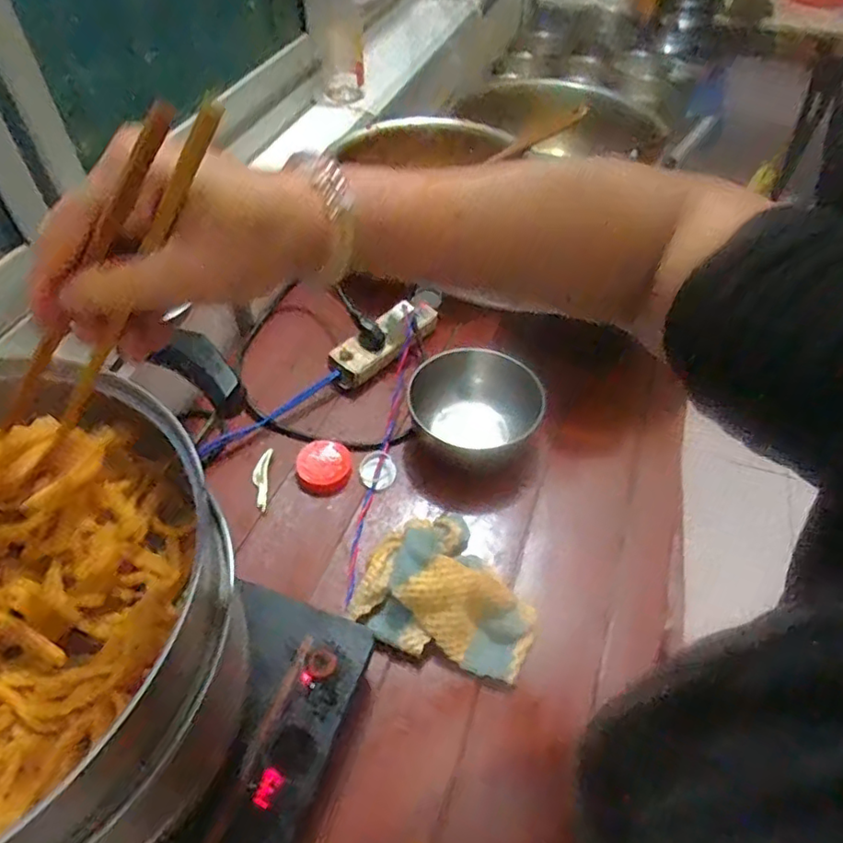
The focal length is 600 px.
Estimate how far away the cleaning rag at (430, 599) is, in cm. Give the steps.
Opposite edges: (365, 565), (534, 637)
True span ≈ 17.9 cm
Apparent span = √((534 − 365)² + (637 − 565)²) = 184 px
Depth = focal length × true span ÷ apparent span = 600 × 17.9 ÷ 184 = 58.4 cm
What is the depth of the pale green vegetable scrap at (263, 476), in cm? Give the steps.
Opposite edges: (269, 448), (261, 513)
True span ≈ 7.5 cm
Apparent span = √((269 − 261)² + (513 − 448)²) = 65 px
Depth = focal length × true span ÷ apparent span = 600 × 7.5 ÷ 65 = 69.2 cm
